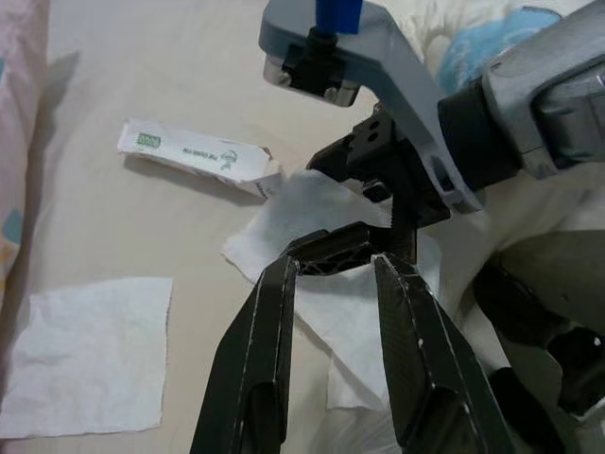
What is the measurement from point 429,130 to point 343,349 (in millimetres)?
129

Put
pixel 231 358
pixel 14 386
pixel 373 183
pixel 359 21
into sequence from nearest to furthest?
pixel 231 358 < pixel 359 21 < pixel 373 183 < pixel 14 386

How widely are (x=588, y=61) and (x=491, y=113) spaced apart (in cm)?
3.7

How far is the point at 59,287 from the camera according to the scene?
28.5cm

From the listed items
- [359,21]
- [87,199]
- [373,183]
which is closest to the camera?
[359,21]

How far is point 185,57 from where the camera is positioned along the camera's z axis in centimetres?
44.8

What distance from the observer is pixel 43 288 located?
0.29 metres

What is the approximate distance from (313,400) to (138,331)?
0.405 ft

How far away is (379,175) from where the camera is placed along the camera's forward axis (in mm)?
202

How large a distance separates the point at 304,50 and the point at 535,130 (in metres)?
0.10

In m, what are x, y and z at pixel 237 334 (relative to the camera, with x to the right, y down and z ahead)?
(-0.013, 0.021, 0.076)

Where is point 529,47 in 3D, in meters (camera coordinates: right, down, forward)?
(0.091, -0.074, 0.160)

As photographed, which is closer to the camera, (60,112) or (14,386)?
(14,386)

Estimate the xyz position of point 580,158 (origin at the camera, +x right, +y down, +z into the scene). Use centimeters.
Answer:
(11.2, -2.8, 15.9)

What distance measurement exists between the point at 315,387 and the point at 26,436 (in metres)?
0.17

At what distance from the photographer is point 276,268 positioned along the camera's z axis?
0.10m

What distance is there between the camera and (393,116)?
16.5cm

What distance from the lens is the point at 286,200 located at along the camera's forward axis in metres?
0.29

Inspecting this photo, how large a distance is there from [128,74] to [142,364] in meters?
0.35

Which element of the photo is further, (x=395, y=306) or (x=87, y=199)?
(x=87, y=199)

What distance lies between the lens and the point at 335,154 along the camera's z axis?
268 mm

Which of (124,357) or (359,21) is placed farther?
(124,357)

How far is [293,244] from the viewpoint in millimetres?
245
